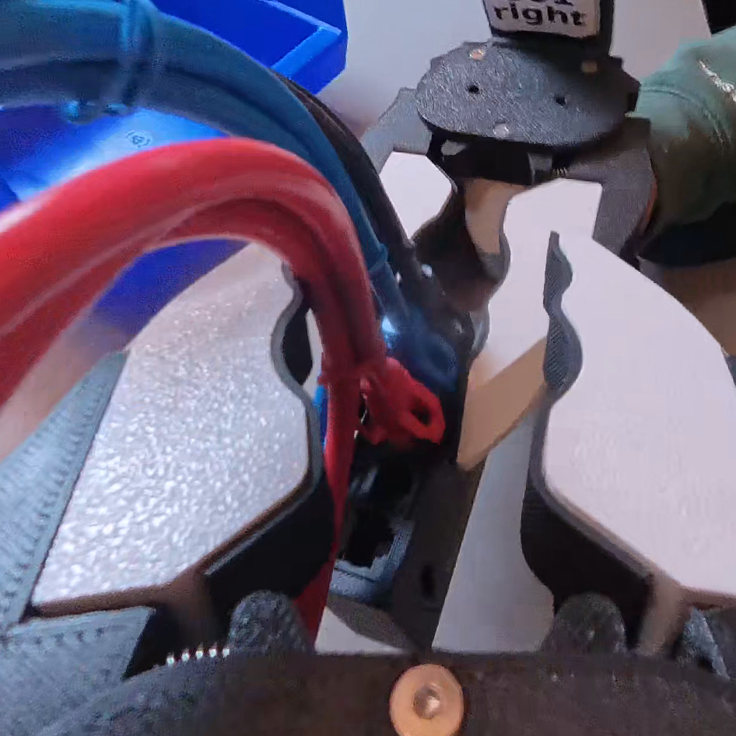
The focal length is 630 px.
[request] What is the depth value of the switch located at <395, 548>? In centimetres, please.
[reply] Roughly 16.0 centimetres from the viewpoint.
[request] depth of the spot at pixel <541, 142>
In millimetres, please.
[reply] Maybe 185 millimetres.
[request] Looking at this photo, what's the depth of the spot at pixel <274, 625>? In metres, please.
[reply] Close to 0.064 metres.
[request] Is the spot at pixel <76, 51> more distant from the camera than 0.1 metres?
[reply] no
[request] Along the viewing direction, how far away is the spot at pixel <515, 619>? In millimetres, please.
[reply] Close to 255 millimetres.
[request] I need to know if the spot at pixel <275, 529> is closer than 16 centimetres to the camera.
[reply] yes
